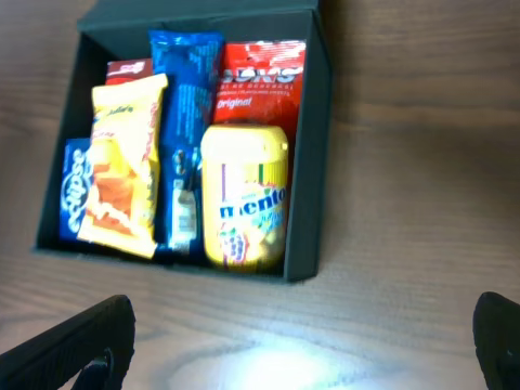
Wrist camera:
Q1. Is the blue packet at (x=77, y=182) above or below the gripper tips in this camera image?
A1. Above.

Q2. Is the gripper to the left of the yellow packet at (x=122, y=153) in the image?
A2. No.

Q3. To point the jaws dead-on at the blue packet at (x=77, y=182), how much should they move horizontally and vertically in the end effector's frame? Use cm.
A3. Left by 16.4 centimetres and down by 2.8 centimetres.

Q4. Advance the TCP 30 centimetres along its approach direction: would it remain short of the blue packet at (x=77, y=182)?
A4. No.

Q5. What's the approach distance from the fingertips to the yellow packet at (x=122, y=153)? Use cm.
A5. 15.1 centimetres.

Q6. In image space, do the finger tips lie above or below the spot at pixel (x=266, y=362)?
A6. Above.

